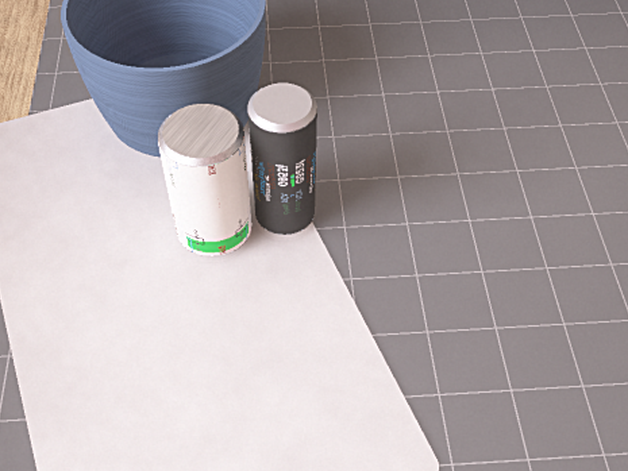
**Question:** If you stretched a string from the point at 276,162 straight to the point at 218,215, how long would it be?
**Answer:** 2.5 inches

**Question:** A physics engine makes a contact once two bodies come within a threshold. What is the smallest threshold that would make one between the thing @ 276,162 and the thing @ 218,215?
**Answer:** 0.2 inches

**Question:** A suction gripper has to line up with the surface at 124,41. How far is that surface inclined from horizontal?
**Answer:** 79°

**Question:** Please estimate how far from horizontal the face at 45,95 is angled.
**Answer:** 0°

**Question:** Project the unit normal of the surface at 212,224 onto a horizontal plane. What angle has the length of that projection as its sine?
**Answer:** 90°

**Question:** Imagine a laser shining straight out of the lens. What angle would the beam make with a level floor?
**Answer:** 52°

